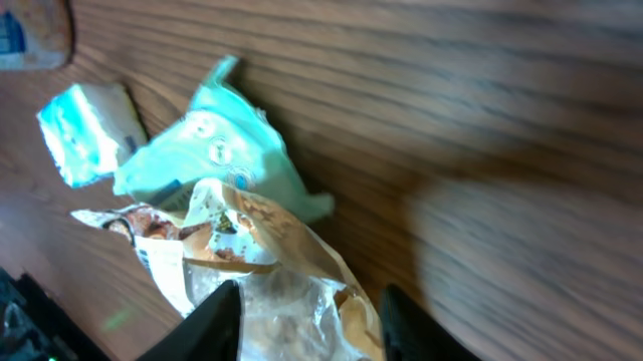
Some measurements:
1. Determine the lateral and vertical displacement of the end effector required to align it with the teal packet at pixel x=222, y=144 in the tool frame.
0.040 m left / 0.028 m up
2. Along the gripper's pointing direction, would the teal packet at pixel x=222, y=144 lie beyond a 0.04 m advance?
yes
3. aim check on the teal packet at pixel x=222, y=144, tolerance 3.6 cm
no
